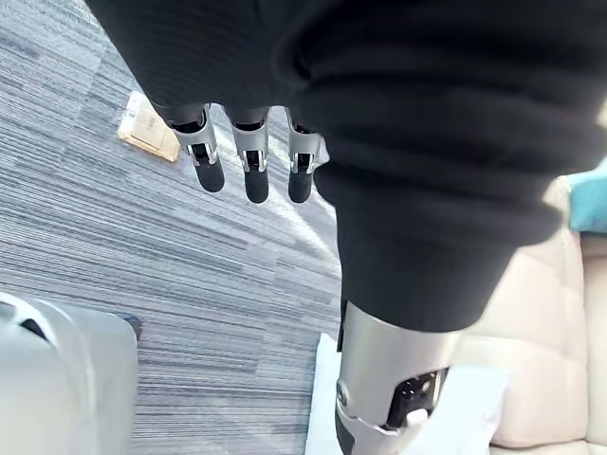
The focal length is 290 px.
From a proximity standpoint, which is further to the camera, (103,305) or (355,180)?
(103,305)

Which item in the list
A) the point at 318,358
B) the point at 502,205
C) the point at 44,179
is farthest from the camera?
the point at 318,358

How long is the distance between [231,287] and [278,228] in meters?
0.18

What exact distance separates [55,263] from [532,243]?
0.60m

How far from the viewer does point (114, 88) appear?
1.730ft

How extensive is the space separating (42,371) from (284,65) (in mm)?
243

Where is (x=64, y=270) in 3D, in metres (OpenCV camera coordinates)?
(-0.391, 0.055, 0.457)

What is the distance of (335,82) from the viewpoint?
6.0 cm

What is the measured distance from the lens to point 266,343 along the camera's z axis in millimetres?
659

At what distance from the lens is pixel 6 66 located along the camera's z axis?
17.27 inches

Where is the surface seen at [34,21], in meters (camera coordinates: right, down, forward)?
(-0.461, -0.359, 0.466)

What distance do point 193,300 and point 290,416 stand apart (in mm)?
363

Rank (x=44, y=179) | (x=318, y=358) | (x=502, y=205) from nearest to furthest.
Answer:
1. (x=502, y=205)
2. (x=44, y=179)
3. (x=318, y=358)

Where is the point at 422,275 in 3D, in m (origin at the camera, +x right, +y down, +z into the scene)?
(0.026, 0.009, 0.067)

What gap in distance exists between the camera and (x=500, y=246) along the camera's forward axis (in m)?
0.07

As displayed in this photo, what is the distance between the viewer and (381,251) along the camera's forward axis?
0.222ft

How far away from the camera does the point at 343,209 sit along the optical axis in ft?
0.24

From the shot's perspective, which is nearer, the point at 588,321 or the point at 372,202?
the point at 372,202

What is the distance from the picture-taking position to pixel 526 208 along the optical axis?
62 mm

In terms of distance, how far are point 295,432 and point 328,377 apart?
0.14 metres

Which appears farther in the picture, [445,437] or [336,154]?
[445,437]

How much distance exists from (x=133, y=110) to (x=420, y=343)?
2.131 feet

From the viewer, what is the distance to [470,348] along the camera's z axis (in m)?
0.68
